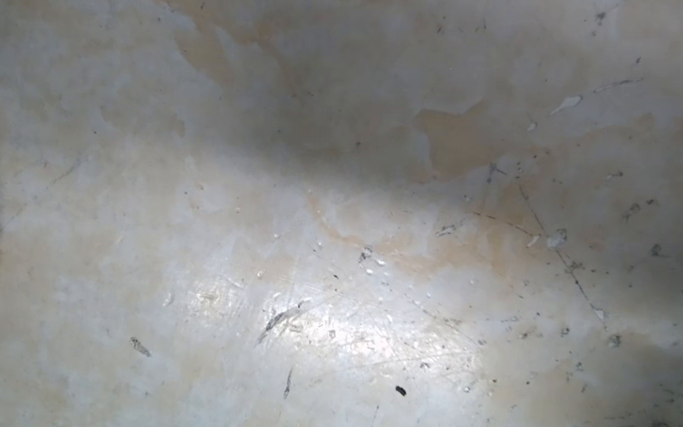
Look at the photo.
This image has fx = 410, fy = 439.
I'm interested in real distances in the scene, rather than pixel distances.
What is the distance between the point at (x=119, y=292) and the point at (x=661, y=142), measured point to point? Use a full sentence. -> The distance of the point at (x=119, y=292) from the point at (x=661, y=142) is about 25.0cm.
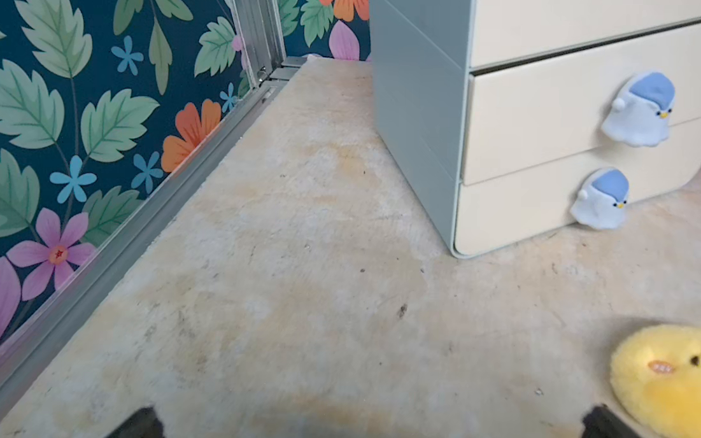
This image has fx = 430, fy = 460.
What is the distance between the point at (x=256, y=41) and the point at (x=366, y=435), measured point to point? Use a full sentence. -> The distance of the point at (x=256, y=41) from the point at (x=366, y=435) is about 43.3cm.
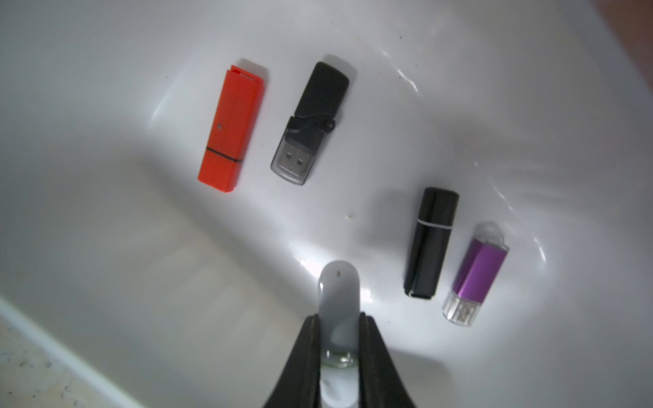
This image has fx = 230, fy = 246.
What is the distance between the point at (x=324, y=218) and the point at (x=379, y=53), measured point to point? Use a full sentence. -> The distance of the point at (x=324, y=218) from the point at (x=379, y=53) is about 8.0cm.
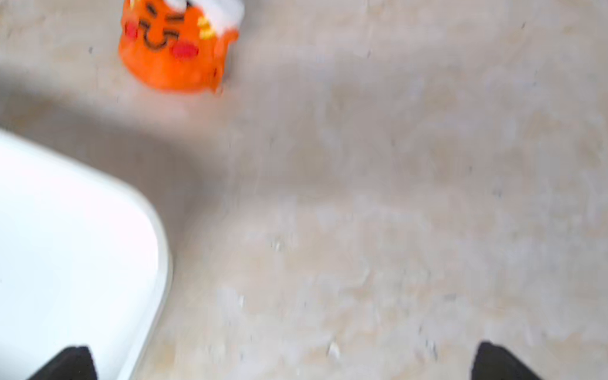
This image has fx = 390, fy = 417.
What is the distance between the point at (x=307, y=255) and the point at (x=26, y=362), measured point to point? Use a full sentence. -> The distance of the point at (x=307, y=255) from the point at (x=26, y=362) is about 19.6cm.
